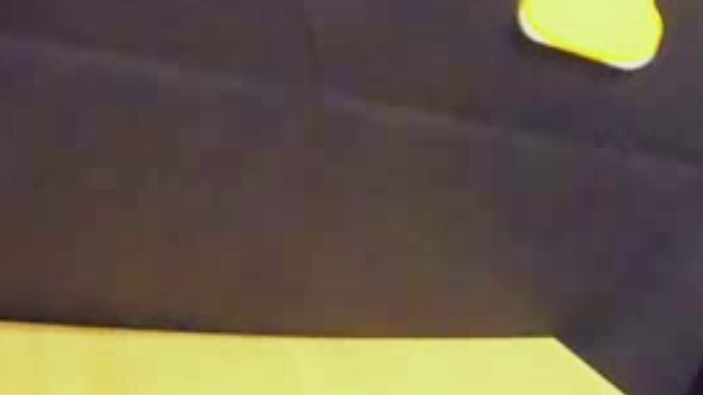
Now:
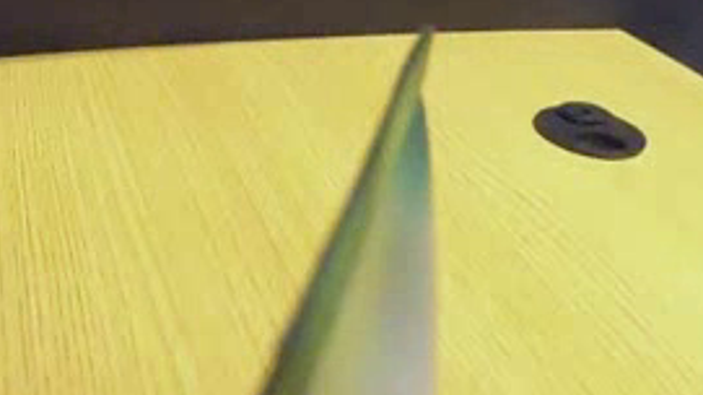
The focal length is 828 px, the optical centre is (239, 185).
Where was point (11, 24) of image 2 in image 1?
[157, 312]
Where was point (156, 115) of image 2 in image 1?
[249, 387]
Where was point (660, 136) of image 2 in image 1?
out of view
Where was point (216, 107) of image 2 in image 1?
[285, 385]
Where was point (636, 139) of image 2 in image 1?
out of view
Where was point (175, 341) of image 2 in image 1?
out of view
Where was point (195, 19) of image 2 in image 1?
[272, 320]
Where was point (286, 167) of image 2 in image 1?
out of view
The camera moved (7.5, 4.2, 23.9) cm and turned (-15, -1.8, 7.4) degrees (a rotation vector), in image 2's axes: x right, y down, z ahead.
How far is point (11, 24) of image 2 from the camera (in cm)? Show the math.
Same point in image 1: (157, 312)
Lens distortion: too large to triangulate
Depth ≈ 39.7 cm
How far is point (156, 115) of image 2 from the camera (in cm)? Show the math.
Same point in image 1: (249, 387)
Lens distortion: too large to triangulate
Depth ≈ 37.3 cm
